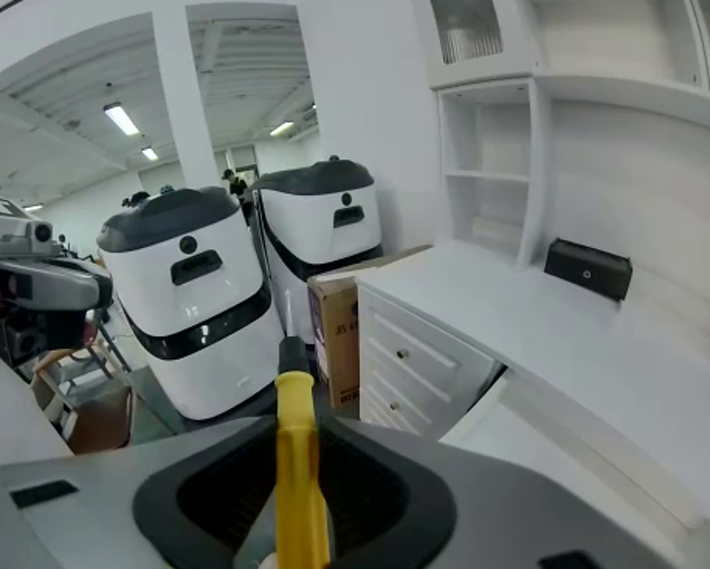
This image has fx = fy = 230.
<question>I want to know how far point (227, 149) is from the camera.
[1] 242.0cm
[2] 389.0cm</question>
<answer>[2] 389.0cm</answer>
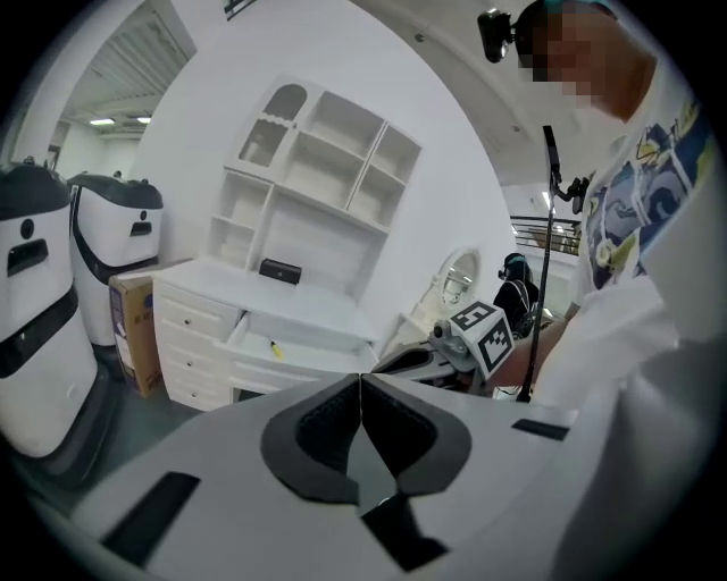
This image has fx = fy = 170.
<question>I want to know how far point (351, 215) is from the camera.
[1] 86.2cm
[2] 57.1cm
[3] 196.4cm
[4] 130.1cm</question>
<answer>[1] 86.2cm</answer>
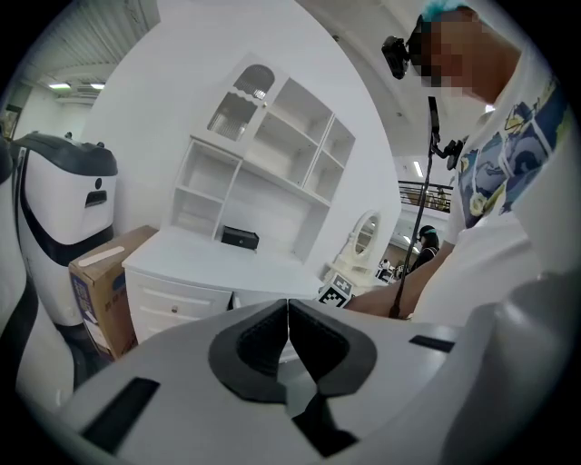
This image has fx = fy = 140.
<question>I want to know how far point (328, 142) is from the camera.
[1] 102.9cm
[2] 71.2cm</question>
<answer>[1] 102.9cm</answer>
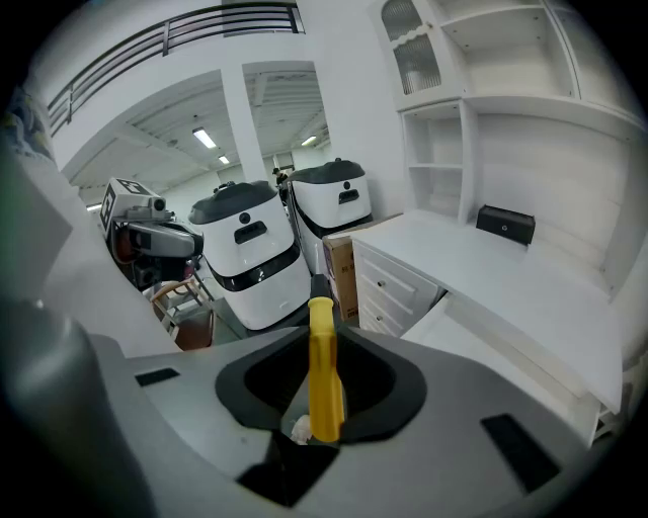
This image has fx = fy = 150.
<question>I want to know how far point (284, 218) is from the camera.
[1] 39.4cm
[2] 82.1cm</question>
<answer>[2] 82.1cm</answer>
